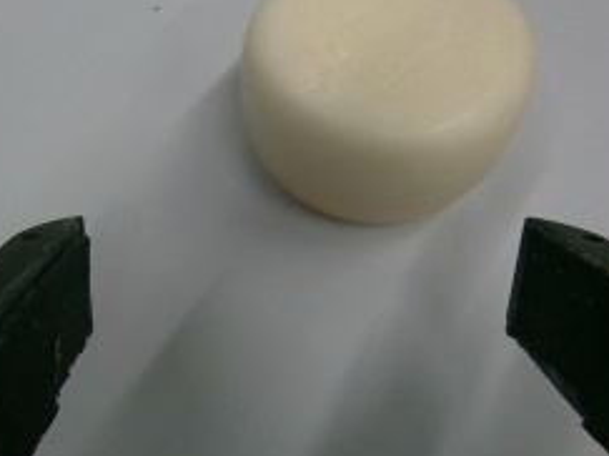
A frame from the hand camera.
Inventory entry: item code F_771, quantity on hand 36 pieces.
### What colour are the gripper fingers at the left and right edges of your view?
The gripper fingers are black.

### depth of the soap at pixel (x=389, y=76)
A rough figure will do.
Estimated at 0.11m.

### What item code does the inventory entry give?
F_771

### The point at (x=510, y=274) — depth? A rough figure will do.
It's roughly 0.14m from the lens.

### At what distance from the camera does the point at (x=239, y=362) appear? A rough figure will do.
0.13m, roughly.

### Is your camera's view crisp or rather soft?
The view is rather soft, with blurry detail and some graininess.

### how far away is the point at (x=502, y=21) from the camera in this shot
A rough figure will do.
Roughly 0.12m.

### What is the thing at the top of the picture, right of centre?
It is a smooth, rounded, cream-coloured object that looks like a bar of soap.

